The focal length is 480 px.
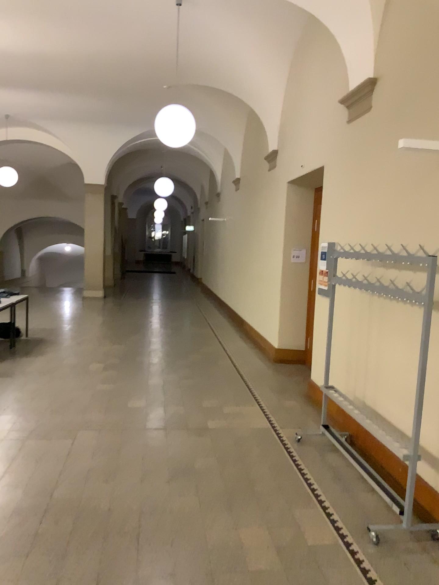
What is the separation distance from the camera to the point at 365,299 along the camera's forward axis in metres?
4.27

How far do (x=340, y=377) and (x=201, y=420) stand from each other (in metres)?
1.40

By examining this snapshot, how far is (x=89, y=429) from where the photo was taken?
439cm

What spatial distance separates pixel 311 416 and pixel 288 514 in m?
1.84

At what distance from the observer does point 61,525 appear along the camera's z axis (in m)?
2.93

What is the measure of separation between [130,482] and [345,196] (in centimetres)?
327

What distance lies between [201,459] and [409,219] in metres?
2.46

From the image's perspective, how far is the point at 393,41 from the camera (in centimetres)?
389

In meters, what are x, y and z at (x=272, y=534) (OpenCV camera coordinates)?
(0.33, 1.52, 2.96)

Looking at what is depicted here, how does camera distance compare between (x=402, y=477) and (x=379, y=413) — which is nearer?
(x=402, y=477)

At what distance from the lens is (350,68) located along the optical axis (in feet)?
14.8

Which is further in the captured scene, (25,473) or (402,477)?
(25,473)

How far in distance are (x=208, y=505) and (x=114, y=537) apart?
0.67 metres

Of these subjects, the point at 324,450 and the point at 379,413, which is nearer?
the point at 379,413

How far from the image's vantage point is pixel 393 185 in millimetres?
3824

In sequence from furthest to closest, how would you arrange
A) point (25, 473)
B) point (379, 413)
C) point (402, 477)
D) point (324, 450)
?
point (324, 450), point (379, 413), point (25, 473), point (402, 477)

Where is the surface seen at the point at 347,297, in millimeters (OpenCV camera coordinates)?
(1163, 99, 4371)

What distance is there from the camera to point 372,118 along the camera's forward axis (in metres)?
4.25

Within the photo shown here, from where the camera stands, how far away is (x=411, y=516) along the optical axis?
9.86ft

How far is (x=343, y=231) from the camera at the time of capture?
4863 millimetres

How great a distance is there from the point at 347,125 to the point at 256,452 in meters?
3.19

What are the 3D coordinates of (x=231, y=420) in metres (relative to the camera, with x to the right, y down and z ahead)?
(0.12, 1.31, 4.73)

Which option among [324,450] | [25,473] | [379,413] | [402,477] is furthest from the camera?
[324,450]
